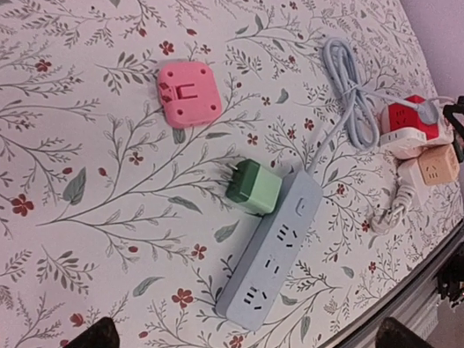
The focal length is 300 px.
the long pale grey power strip grasp width (cm)	4.9
the green plug at (254, 187) span across (cm)	5.0
measured depth of the long pale grey power strip (cm)	26.7
the green plug at (254, 187) distance to camera (cm)	28.4
